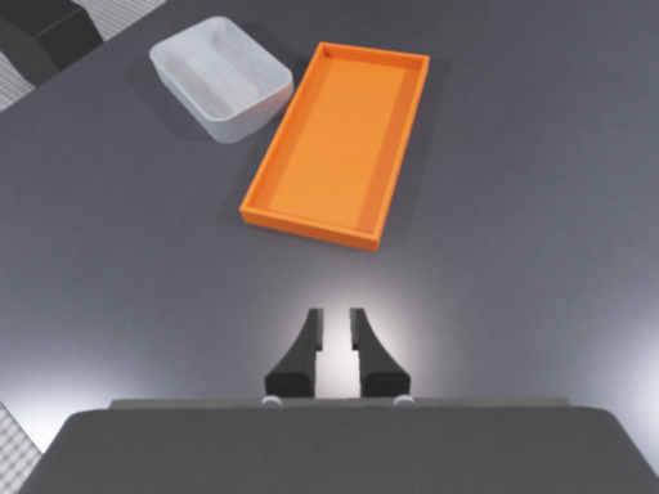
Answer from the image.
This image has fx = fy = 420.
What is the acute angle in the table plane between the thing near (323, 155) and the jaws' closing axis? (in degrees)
73 degrees
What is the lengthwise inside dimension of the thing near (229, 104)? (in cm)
16.5 centimeters
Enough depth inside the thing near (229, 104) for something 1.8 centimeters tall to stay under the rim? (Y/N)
Y
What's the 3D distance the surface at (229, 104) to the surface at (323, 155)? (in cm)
14.1 centimeters
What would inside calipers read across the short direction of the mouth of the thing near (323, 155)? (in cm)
12.4 centimeters
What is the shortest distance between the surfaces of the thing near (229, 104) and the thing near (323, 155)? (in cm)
0.5 centimeters
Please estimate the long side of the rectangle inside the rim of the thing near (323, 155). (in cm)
24.6 centimeters
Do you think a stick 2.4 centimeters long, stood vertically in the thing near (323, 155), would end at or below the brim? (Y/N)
N
